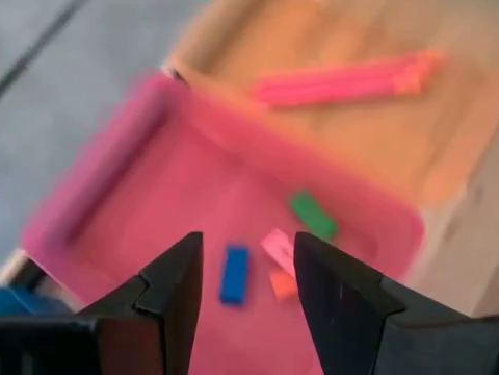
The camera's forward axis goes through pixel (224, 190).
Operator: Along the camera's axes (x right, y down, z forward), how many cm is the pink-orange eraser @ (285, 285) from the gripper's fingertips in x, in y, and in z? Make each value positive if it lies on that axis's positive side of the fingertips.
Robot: (4.1, 5.9, 16.7)
